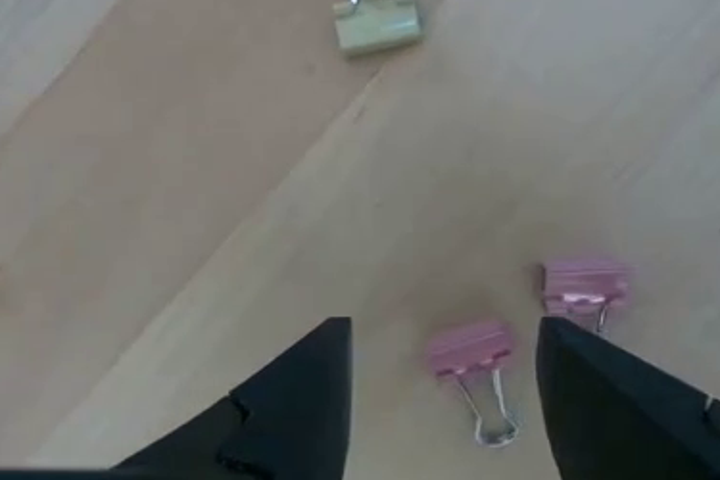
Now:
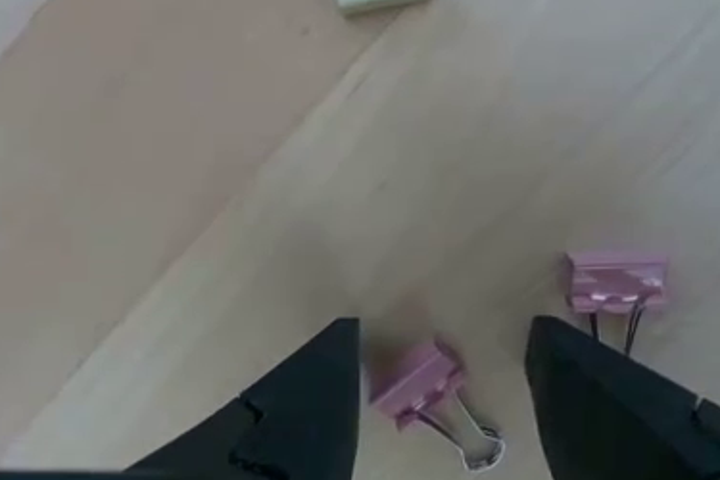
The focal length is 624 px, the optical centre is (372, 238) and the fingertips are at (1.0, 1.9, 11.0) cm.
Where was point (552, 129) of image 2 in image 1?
[522, 158]
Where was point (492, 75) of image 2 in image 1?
[475, 106]
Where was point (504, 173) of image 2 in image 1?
[484, 194]
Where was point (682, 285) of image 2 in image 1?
[642, 287]
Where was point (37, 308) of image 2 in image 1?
[71, 315]
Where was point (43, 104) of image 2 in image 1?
[79, 137]
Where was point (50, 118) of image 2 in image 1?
[86, 149]
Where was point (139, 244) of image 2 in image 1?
[164, 259]
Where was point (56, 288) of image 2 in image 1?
[89, 298]
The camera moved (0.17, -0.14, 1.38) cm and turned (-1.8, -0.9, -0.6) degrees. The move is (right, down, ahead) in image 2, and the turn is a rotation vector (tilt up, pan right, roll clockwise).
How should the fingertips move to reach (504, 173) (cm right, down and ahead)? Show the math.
Match in image 1: (484, 194)
Lens distortion: small
Without the rotation = (484, 194) rotated by (1.8, 0.9, 0.6) degrees = (495, 175)
Parallax in x = 495 - 504 = -9 px, too small to triangulate
Depth ≈ 9.4 cm
Right of the camera = (x - centre x) · depth / focal length = (504 - 372) · 9.4 / 624 = 2.0 cm
Down from the camera = (y - centre y) · depth / focal length = (173 - 238) · 9.4 / 624 = -1.0 cm
From the fingertips = (right, down, depth) - fingertips = (2.0, -1.0, 9.4) - (1.0, 1.9, 11.0) = (1.0, -2.9, -1.6) cm
Would the fingertips close on that exact spot? no
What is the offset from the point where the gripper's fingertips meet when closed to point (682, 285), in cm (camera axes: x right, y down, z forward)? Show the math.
Match in image 1: (642, 287)
Lens distortion: small
Without the rotation = (642, 287) rotated by (1.8, 0.9, 0.6) degrees = (653, 270)
Parallax in x = 653 - 682 = -29 px
Pixels from centre = 653 - 372 = 281 px
Depth = (focal length · move right - pixels from centre · move ahead) / parallax = (624 · 0.17 - 281 · 1.38) / (-29) = (106.08 - 387.78) / (-29) = -281.7 / (-29) = 9.7 cm
Right of the camera = (x - centre x) · depth / focal length = (682 - 372) · 9.7 / 624 = 4.8 cm
Down from the camera = (y - centre y) · depth / focal length = (285 - 238) · 9.7 / 624 = 0.7 cm
From the fingertips = (right, down, depth) - fingertips = (4.8, 0.7, 9.7) - (1.0, 1.9, 11.0) = (3.8, -1.2, -1.3) cm
Would the fingertips close on that exact spot? maybe
